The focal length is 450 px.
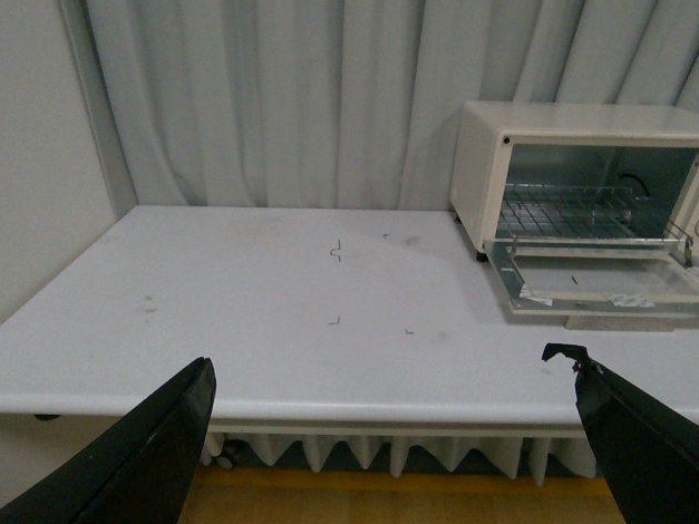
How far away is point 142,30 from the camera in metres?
0.67

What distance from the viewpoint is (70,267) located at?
637mm

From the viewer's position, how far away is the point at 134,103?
714 mm

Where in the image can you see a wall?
(35, 162)

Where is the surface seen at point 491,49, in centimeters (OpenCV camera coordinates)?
(21.5, -32.2, 67.5)

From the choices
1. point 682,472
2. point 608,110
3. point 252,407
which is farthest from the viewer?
point 608,110

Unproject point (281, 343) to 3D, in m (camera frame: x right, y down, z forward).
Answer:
(-0.077, 0.093, 0.502)

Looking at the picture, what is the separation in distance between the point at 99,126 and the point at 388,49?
47.4 centimetres

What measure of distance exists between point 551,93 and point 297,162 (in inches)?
16.79

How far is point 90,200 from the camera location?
0.70 m

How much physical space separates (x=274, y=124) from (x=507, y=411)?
0.55 meters

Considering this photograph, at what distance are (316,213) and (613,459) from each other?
29.74 inches

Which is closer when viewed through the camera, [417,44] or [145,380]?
[145,380]

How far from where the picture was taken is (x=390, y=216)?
0.82 m

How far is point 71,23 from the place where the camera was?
0.64 meters

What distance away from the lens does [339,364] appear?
0.47 metres

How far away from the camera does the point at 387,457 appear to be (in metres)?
0.97

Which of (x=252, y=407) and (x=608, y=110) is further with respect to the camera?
(x=608, y=110)
